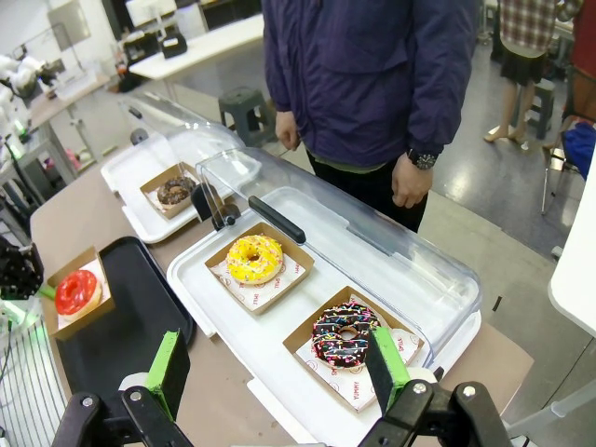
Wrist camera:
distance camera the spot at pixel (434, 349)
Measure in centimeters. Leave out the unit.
40.4

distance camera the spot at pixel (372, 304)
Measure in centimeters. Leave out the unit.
45.9

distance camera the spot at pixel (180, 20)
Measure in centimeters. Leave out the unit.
335.4

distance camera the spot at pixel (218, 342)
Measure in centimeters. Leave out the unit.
49.0

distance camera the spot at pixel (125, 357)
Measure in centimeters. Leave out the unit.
48.7

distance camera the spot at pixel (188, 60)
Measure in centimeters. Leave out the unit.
161.1

